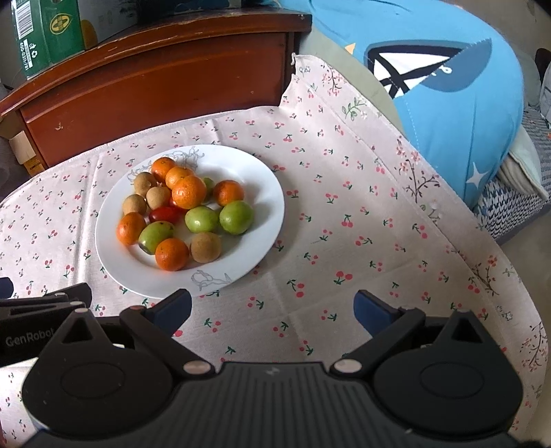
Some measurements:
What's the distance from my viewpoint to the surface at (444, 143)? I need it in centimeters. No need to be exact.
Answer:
16 centimeters
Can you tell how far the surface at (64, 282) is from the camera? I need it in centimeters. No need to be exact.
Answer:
20 centimeters
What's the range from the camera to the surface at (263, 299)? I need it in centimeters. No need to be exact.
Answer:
21 centimeters
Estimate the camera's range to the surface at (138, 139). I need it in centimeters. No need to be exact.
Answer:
34 centimeters
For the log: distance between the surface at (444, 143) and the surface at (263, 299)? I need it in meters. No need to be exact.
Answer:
0.20 meters
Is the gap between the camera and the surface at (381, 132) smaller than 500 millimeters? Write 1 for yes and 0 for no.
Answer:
1
